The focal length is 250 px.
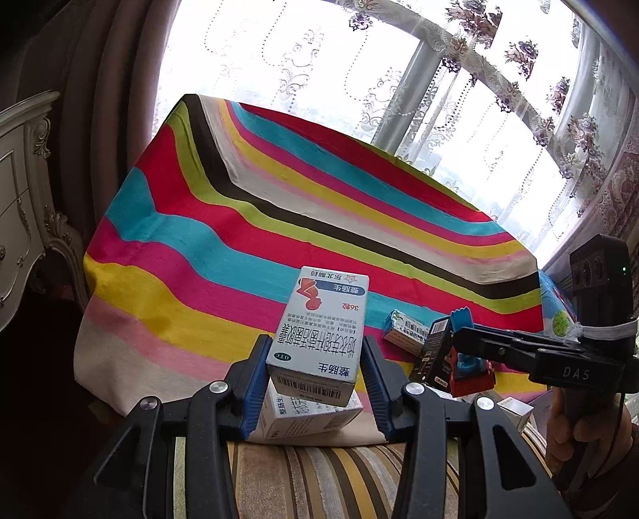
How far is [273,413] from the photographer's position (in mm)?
138

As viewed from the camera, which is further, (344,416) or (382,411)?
(344,416)

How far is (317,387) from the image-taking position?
3.98 inches

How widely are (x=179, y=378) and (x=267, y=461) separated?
95 millimetres

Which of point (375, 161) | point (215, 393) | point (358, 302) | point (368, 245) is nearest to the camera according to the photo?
point (215, 393)

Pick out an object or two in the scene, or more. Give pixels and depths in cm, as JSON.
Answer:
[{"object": "striped cloth", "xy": [248, 224], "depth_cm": 34.6}, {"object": "white medicine box", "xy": [320, 327], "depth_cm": 11.1}]

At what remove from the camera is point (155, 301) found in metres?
0.18

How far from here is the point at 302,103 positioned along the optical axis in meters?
0.51

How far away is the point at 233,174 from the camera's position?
393mm

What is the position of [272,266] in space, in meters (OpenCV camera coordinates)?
(-0.053, -0.011, 0.305)

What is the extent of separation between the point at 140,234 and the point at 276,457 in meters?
0.25

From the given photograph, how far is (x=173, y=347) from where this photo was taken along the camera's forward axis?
0.18 meters

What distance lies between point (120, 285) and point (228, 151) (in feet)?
1.03

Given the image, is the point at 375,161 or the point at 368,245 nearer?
the point at 368,245

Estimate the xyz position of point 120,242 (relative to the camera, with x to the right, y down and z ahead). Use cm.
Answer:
(-20.5, -3.5, 19.8)

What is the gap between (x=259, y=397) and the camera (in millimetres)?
87

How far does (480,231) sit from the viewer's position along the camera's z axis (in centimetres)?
61.7

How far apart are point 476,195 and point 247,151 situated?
71.2cm
